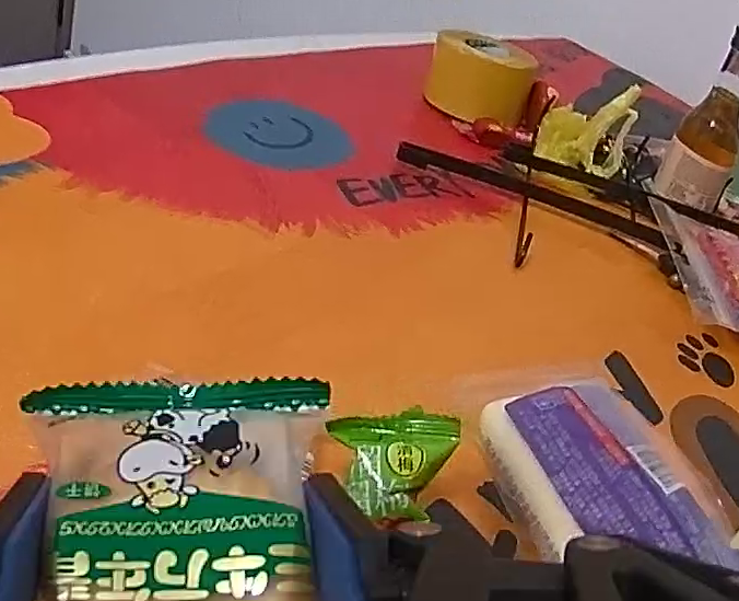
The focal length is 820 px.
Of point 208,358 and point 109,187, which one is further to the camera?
point 109,187

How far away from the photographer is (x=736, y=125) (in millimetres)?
548

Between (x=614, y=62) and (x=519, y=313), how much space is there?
654 mm

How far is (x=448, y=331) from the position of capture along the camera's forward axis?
1.289 feet

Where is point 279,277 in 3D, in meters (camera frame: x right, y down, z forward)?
(-0.043, -0.011, 0.389)

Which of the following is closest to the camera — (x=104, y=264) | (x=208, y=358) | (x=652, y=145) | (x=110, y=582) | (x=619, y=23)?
(x=110, y=582)

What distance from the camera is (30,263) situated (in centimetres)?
34.6

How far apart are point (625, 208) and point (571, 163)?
50 mm

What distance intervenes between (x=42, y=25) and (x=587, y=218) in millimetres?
1875

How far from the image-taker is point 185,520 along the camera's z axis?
0.433 ft

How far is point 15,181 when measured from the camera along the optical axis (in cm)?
39.3

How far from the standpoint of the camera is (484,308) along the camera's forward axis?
417 mm

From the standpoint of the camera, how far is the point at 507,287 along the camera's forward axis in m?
0.439

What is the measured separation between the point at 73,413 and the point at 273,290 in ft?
0.783

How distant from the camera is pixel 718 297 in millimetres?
461

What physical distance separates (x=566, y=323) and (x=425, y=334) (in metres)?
0.090

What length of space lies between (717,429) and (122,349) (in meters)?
0.296

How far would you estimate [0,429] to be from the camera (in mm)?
269

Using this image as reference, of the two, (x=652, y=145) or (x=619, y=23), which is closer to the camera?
(x=652, y=145)

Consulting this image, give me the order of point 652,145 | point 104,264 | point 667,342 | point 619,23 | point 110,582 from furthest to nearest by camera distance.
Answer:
point 619,23, point 652,145, point 667,342, point 104,264, point 110,582

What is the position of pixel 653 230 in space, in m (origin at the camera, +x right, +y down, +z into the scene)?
(0.190, -0.045, 0.517)

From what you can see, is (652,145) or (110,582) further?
(652,145)

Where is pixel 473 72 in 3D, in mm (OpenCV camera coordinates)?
(81, -165, 585)
